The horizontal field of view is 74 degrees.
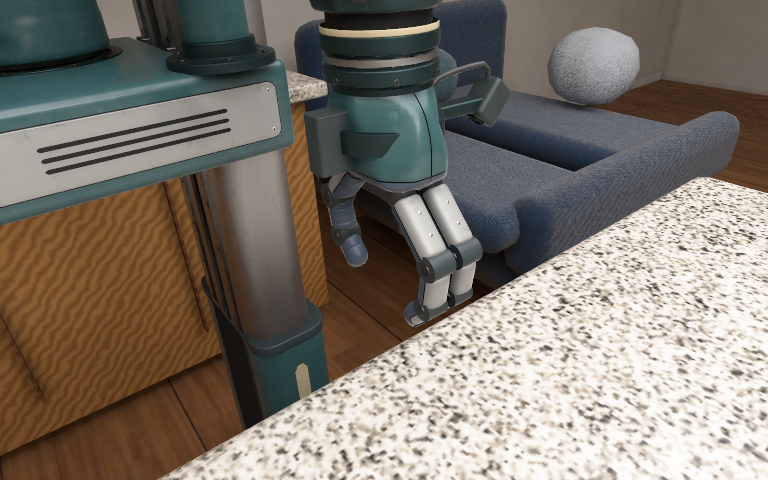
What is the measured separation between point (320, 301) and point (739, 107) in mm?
4206

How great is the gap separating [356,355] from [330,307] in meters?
0.326

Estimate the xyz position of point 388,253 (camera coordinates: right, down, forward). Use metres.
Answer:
(0.022, 0.067, 2.540)

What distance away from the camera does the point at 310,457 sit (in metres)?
0.430

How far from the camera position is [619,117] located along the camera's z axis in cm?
226.5

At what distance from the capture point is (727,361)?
503 millimetres

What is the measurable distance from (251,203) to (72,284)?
1.185 m

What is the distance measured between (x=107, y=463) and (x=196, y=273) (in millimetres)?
628

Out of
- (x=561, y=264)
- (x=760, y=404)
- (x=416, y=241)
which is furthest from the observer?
(x=561, y=264)

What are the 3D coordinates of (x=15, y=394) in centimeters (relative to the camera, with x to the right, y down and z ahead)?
(-107.2, 45.0, 148.1)

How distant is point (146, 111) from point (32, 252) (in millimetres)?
1257

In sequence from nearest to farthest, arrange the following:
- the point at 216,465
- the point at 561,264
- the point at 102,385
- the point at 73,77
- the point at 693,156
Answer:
the point at 73,77
the point at 216,465
the point at 561,264
the point at 102,385
the point at 693,156

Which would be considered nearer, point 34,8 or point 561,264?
point 34,8

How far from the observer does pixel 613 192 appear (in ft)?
5.532

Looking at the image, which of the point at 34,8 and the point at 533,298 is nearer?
the point at 34,8

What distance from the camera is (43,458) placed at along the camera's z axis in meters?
1.583

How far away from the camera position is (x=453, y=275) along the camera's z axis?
274 mm

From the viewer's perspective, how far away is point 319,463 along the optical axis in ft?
1.394

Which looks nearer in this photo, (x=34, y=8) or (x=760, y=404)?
(x=34, y=8)

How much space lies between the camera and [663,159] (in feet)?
6.055

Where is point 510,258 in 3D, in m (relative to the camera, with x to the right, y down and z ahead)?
(0.404, 0.059, 1.624)

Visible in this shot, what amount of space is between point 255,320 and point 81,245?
3.489ft

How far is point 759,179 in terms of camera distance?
308.2 cm
